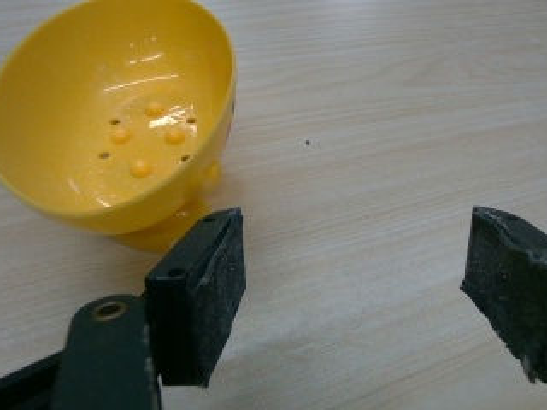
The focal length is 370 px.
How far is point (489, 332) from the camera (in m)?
0.148
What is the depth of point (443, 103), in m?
0.242
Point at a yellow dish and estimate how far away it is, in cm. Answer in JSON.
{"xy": [108, 115], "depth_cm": 15.4}
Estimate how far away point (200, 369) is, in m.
0.070
